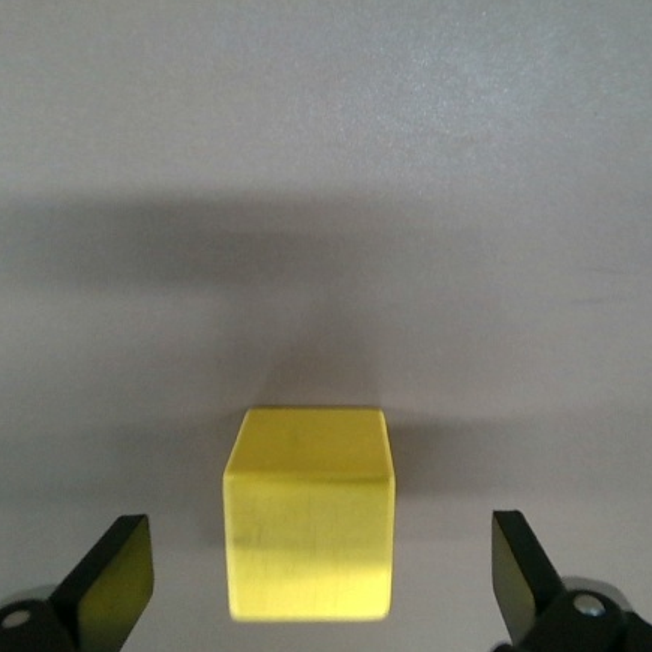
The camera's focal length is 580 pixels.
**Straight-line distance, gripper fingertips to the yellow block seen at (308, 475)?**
0.6 in

